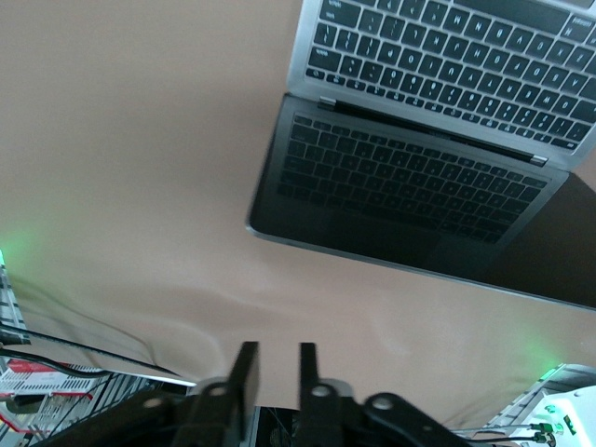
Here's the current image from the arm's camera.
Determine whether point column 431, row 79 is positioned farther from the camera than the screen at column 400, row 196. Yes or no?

Yes

